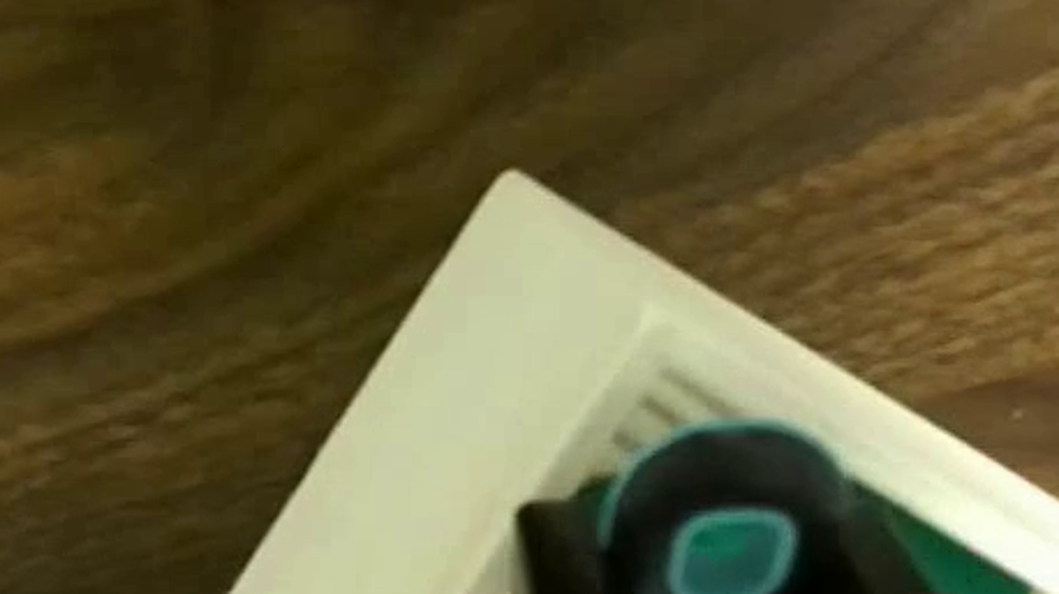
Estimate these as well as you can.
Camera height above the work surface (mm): 211
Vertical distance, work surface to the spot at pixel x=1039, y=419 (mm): 0
